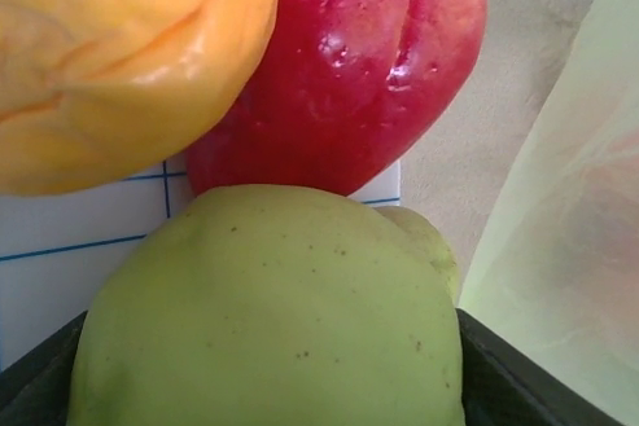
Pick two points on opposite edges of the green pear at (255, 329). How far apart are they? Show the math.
Physical size ≈ 5.9 cm
Endpoints: (82, 329), (458, 329)
Size in pixels = 458 − 82 = 376 px
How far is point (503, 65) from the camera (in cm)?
19.7
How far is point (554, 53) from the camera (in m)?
0.219
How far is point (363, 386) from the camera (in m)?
0.067
